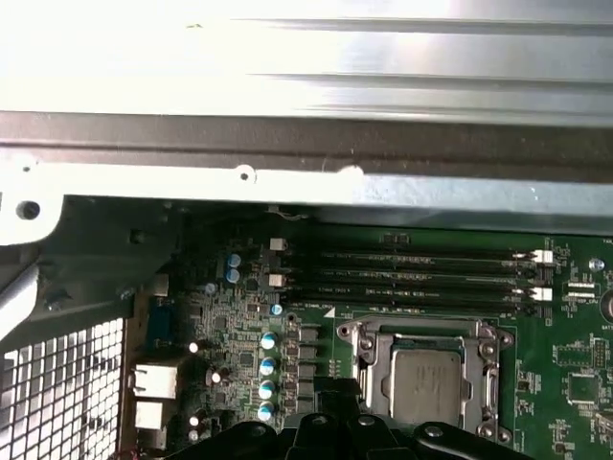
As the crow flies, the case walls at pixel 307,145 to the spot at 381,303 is 161 mm.
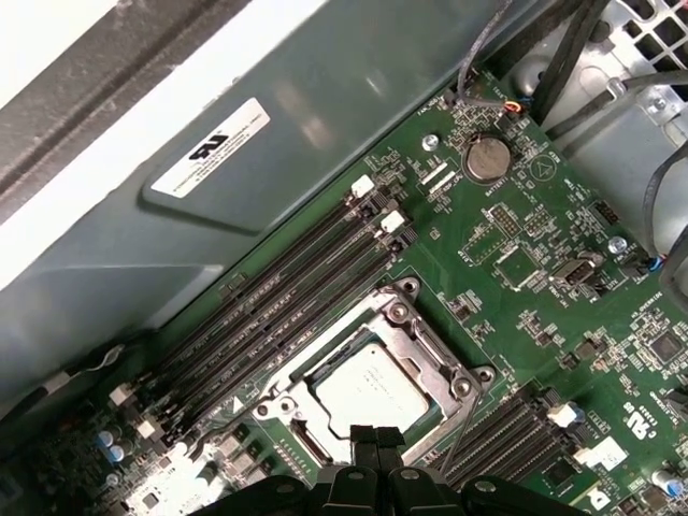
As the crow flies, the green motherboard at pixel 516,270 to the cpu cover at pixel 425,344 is 56 mm.
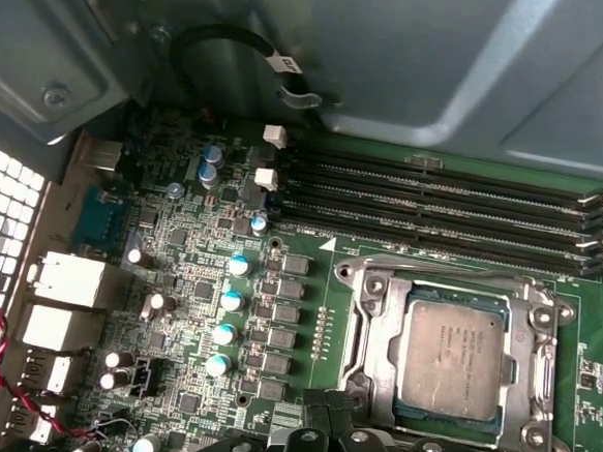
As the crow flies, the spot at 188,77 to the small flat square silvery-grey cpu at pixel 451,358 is 153 mm.
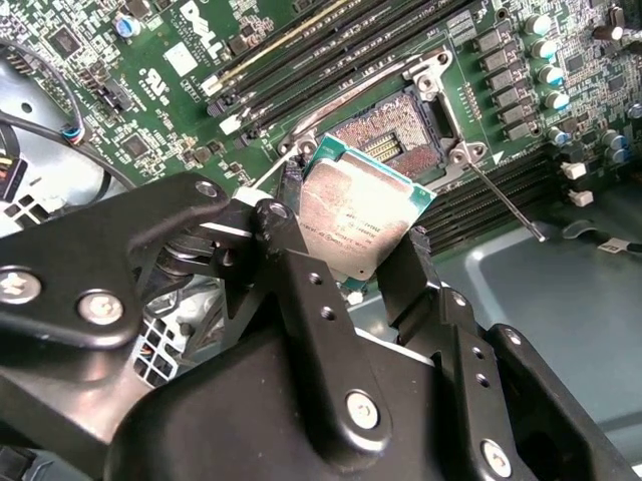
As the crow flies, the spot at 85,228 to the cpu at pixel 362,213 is 91 mm.
